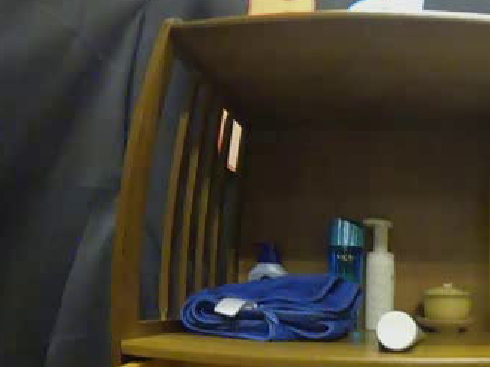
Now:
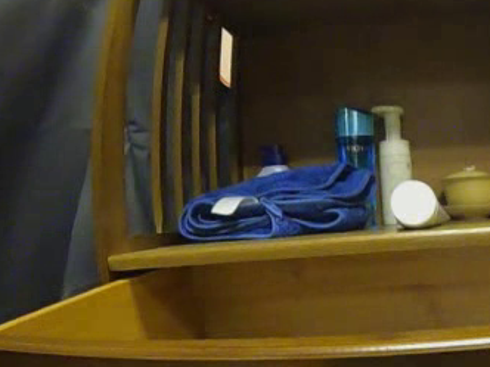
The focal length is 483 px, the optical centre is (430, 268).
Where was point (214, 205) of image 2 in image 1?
[217, 304]
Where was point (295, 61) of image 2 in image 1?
[297, 160]
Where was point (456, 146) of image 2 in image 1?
[437, 261]
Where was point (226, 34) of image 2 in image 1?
[237, 124]
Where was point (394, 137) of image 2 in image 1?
[381, 250]
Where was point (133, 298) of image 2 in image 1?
out of view
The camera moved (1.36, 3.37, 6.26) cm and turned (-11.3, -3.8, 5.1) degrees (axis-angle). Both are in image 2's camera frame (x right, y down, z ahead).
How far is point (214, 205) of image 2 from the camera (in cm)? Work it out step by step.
In image 1: (217, 304)
Lens distortion: too large to triangulate
Depth ≈ 44.8 cm
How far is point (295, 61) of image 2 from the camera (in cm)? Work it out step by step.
In image 1: (297, 160)
Lens distortion: too large to triangulate
Depth ≈ 67.9 cm
